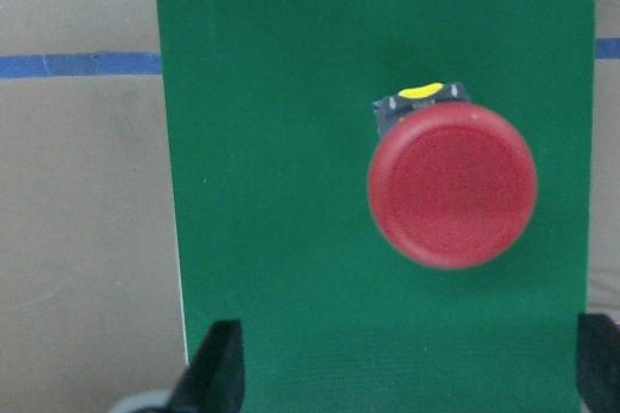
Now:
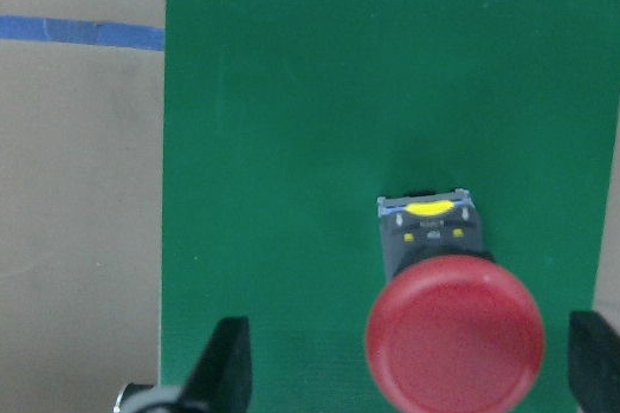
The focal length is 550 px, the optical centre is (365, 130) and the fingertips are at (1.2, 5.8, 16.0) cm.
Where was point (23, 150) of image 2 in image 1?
[34, 183]
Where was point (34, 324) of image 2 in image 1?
[64, 347]
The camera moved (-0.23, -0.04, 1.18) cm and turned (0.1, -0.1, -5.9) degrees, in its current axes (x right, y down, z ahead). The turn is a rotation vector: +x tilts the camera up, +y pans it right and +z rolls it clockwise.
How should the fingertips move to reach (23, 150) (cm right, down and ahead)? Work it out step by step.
Same point in image 1: (34, 183)
Lens distortion: small
With the camera's turn undone = (34, 183) rotated by (-0.1, 0.1, 5.9) degrees = (32, 150)
Shift in x = 32 - 23 = 9 px, too small to triangulate
Estimated depth: about 24.8 cm
Right of the camera = (x - centre x) * depth / focal length = (23 - 365) * 24.8 / 550 = -15.4 cm
Down from the camera = (y - centre y) * depth / focal length = (150 - 130) * 24.8 / 550 = 0.9 cm
Offset = (right, down, depth) - fingertips = (-15.4, 0.9, 24.8) - (1.2, 5.8, 16.0) = (-16.6, -4.9, 8.8) cm
Is that point where the fingertips would close? no
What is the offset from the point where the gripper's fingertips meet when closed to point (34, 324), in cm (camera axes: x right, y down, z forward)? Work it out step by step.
Same point in image 1: (64, 347)
Lens distortion: small
With the camera's turn undone = (64, 347) rotated by (-0.1, 0.1, 5.9) degrees = (44, 316)
Shift in x = 44 - 34 = 10 px
Pixels from centre = 44 - 365 = -321 px
Depth = (focal length * move right - pixels from centre * move ahead) / shift = (550 * (-0.23) - (-321) * 1.18) / 10 = (-126.5 - (-378.78)) / 10 = 252.28 / 10 = 25.2 cm
Right of the camera = (x - centre x) * depth / focal length = (34 - 365) * 25.2 / 550 = -15.2 cm
Down from the camera = (y - centre y) * depth / focal length = (324 - 130) * 25.2 / 550 = 8.9 cm
Offset = (right, down, depth) - fingertips = (-15.2, 8.9, 25.2) - (1.2, 5.8, 16.0) = (-16.4, 3.1, 9.2) cm
Is that point where the fingertips would close? no
